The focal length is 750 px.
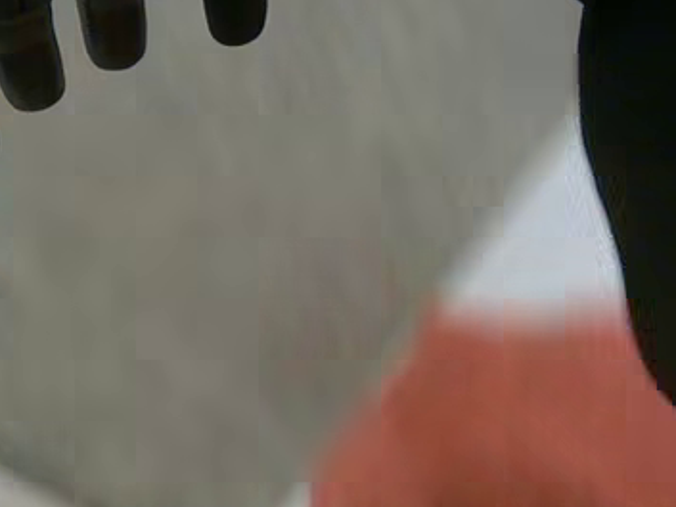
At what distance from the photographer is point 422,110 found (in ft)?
1.971

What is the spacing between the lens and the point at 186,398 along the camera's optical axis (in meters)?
0.571

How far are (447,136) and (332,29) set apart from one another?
0.121 meters

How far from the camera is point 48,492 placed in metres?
0.549

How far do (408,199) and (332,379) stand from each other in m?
0.155

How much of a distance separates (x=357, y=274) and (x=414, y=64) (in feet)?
0.541

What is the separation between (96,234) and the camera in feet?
1.775

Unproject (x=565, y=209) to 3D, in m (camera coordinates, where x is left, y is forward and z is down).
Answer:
(-0.160, 0.556, -0.030)

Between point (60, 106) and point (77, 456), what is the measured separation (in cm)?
26.2

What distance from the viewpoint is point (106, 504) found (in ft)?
1.842

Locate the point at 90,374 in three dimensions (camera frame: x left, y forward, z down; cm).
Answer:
(18.7, 54.9, 9.1)

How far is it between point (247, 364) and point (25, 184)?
21.3cm

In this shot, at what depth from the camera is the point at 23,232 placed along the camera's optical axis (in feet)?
1.726

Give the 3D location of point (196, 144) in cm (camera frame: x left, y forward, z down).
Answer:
(10.4, 55.5, -7.9)

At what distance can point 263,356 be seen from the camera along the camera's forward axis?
0.585 m

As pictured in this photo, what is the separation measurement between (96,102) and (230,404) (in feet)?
0.813

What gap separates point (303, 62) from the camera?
0.571 metres

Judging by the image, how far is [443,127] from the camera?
607mm
